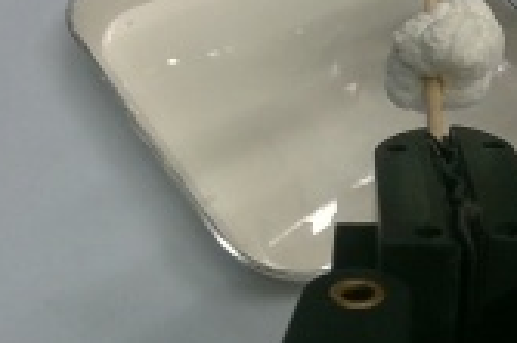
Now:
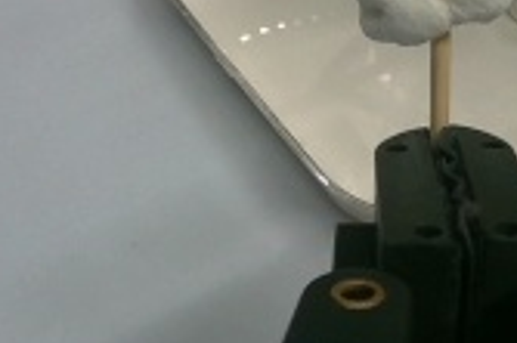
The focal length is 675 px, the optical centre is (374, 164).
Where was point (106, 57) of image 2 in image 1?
[26, 121]
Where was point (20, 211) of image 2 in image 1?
out of view
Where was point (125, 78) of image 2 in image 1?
[43, 142]
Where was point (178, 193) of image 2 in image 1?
[88, 256]
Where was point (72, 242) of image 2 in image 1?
out of view
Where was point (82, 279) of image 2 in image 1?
out of view
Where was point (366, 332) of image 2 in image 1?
on the gripper
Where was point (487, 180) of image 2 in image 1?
on the gripper
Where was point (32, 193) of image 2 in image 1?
out of view
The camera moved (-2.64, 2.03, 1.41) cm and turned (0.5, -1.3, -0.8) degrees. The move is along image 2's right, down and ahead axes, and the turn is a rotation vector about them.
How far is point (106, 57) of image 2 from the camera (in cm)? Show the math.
Match in image 1: (26, 121)
Lens distortion: small
Without the rotation = (26, 121) rotated by (-0.5, 1.3, 0.8) degrees = (46, 123)
Disparity in y = 123 - 57 = 66 px
Pixels from centre = 123 - 164 = -41 px
Depth = (focal length × move down - pixels from centre × move ahead) / disparity = (675 × 2.03 - (-41) × 1.41) / 66 = (1370.25 - (-57.81)) / 66 = 1428.06 / 66 = 21.6 cm
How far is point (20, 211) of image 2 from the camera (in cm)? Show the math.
Match in image 1: out of view, so can't triangulate
Depth by eye ≈ 17.8 cm
